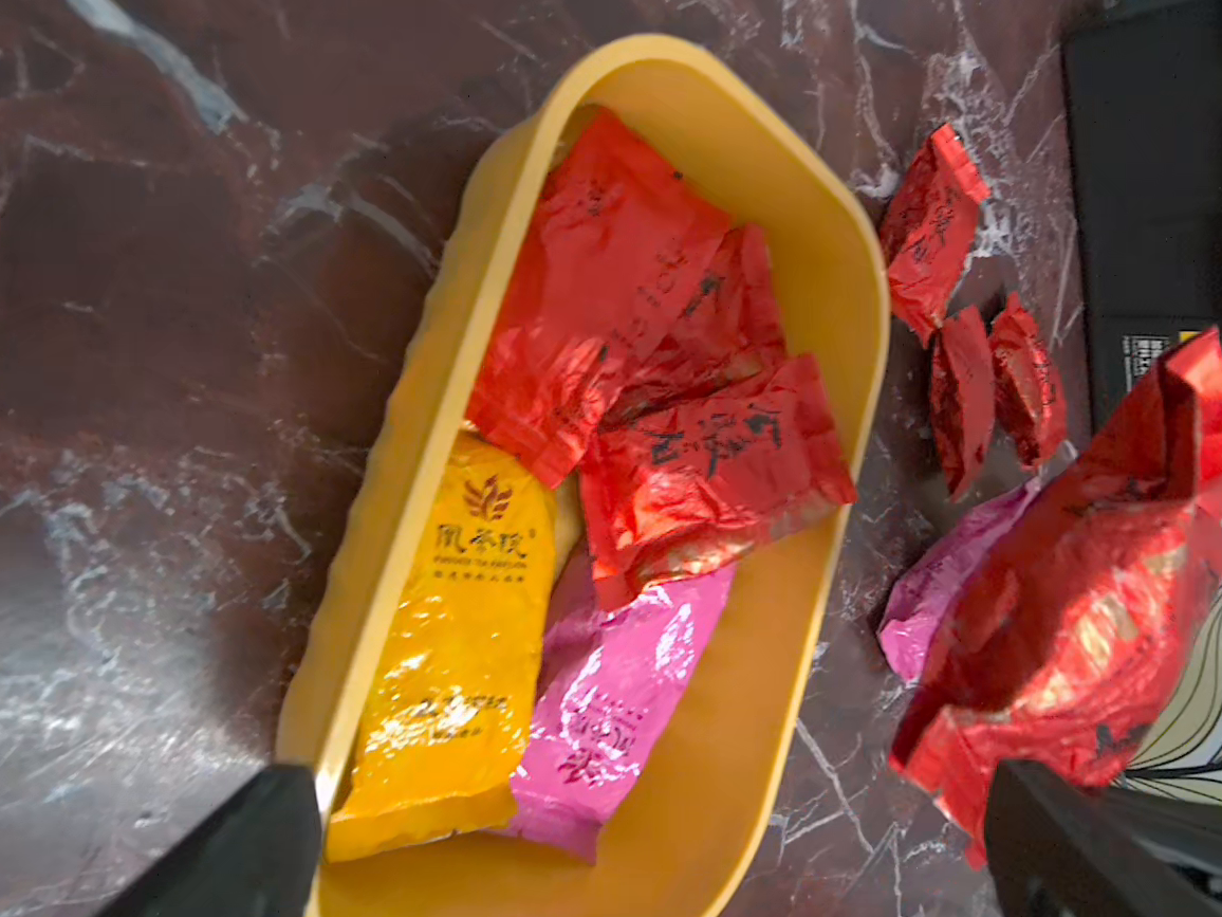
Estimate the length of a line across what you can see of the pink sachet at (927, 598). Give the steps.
True size ~ 11.2 cm
Edges: (888, 661), (992, 498)
Apparent size = sqrt((992 - 888)**2 + (661 - 498)**2) = 193 px
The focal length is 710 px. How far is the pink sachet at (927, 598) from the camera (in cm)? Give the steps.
Distance from the camera = focal length * true size / apparent size = 710 * 11.2 / 193 = 41.2 cm
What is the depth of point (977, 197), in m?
0.397
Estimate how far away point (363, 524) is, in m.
0.183
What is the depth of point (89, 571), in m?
0.173
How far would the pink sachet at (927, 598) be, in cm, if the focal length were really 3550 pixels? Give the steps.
Distance from the camera = focal length * true size / apparent size = 3550 * 11.2 / 193 = 206.0 cm
